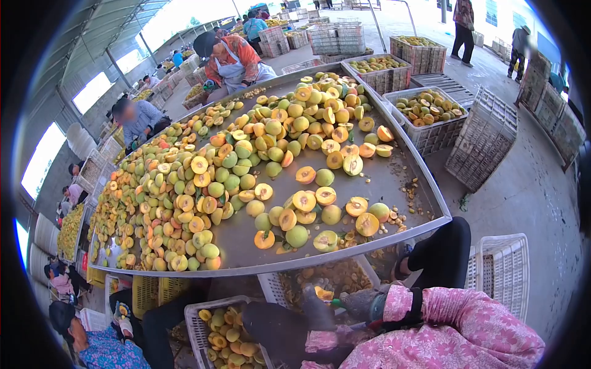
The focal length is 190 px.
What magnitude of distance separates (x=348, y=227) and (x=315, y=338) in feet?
1.01

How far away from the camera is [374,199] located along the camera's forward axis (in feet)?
1.79

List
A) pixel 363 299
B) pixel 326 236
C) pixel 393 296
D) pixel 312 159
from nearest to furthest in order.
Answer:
pixel 393 296
pixel 363 299
pixel 326 236
pixel 312 159

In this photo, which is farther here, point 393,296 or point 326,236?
point 326,236

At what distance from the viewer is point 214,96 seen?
1229mm

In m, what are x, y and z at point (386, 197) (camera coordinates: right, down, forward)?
(0.250, 0.022, 0.542)

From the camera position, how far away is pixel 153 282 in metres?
0.81

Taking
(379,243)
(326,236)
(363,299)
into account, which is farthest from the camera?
(326,236)

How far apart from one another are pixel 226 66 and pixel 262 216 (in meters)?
1.23

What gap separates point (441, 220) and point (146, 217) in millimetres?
1094

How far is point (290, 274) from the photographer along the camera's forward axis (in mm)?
757

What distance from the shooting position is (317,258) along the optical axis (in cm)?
44.1

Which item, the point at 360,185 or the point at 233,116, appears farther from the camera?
the point at 233,116

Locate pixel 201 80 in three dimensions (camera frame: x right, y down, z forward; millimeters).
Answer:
(-1082, -1158, 1530)

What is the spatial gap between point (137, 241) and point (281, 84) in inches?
48.09

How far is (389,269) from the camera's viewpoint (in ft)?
2.49

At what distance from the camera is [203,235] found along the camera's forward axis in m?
0.56

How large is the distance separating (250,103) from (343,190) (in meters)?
0.82

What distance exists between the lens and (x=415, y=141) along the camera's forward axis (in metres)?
0.88

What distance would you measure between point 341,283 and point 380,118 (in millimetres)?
661

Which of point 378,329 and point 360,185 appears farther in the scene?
point 360,185

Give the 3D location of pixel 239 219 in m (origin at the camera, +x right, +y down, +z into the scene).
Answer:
(-0.224, 0.102, 0.625)

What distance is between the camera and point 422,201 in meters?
0.51
